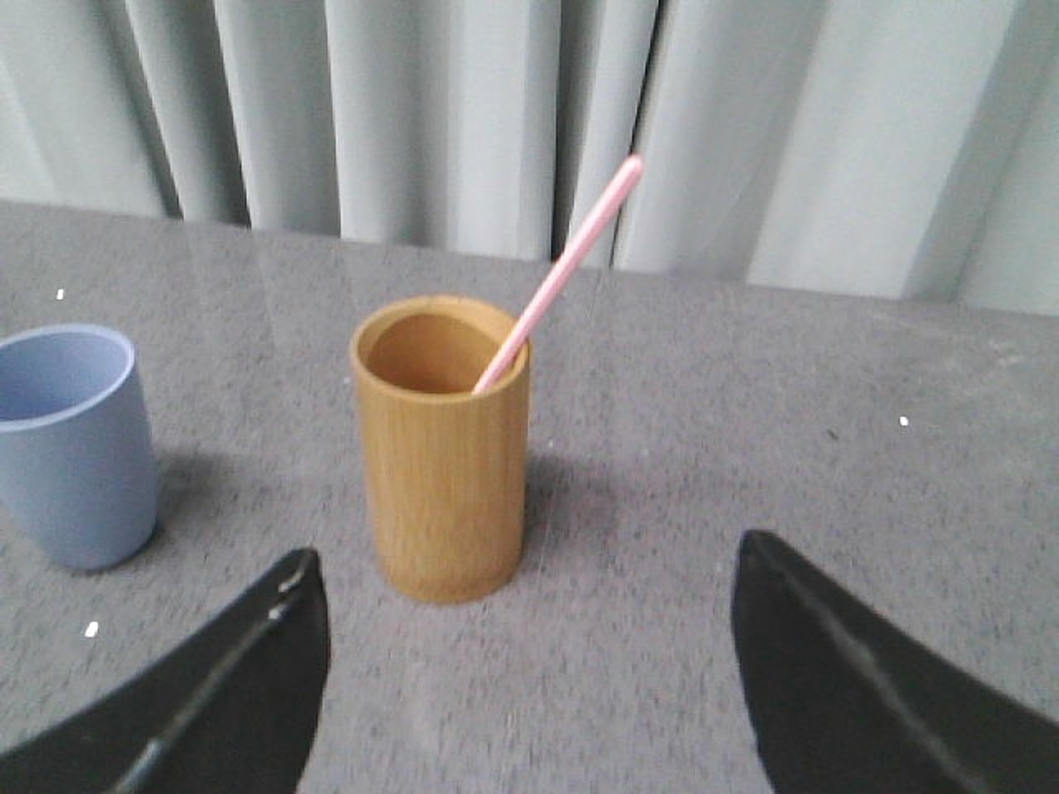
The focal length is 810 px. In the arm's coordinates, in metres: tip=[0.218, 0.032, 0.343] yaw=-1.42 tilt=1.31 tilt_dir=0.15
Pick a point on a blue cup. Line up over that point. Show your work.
Blue cup: pixel (78, 472)
Where the gripper would land: below the picture
Error right in the picture ≈ -0.206 m
Error up in the picture ≈ 0.198 m
Picture right, in the arm's axes = (cos(yaw), sin(yaw)) = (cos(-1.42), sin(-1.42)) = (0.150, -0.989)
Picture up, in the arm's axes = (-sin(yaw), cos(yaw)) = (0.989, 0.150)
Move = error right × picture right + error up × picture up = -0.206 × (0.150, -0.989) + 0.198 × (0.989, 0.150) = (0.165, 0.233) m
Goal = tip + move = (0.218, 0.032) + (0.165, 0.233) = (0.383, 0.265) m
Distance to move = √(0.165² + 0.233²) = 0.286 m
Lined up already (within 0.02 m)? 0.286 ≥ 0.02, so no
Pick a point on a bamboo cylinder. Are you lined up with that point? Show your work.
Bamboo cylinder: pixel (442, 445)
Where the gripper would land: below the picture
Error right in the picture ≈ -0.040 m
Error up in the picture ≈ 0.182 m
Picture right, in the arm's axes = (cos(yaw), sin(yaw)) = (cos(-1.42), sin(-1.42)) = (0.150, -0.989)
Picture up, in the arm's axes = (-sin(yaw), cos(yaw)) = (0.989, 0.150)
Move = error right × picture right + error up × picture up = -0.040 × (0.150, -0.989) + 0.182 × (0.989, 0.150) = (0.174, 0.067) m
Goal = tip + move = (0.218, 0.032) + (0.174, 0.067) = (0.392, 0.099) m
Distance to move = √(0.174² + 0.067²) = 0.186 m
Lined up (within 0.02 m)? 0.186 ≥ 0.02, so no
